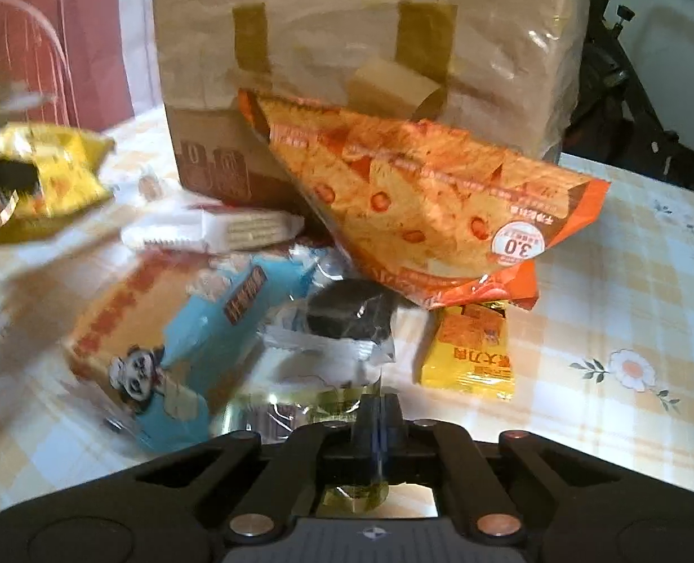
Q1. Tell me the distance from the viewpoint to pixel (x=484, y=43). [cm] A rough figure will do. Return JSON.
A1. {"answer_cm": 15}

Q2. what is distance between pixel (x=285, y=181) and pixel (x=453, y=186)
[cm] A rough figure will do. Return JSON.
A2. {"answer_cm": 16}

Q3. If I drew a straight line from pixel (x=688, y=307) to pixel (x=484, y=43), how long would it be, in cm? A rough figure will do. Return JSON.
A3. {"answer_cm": 22}

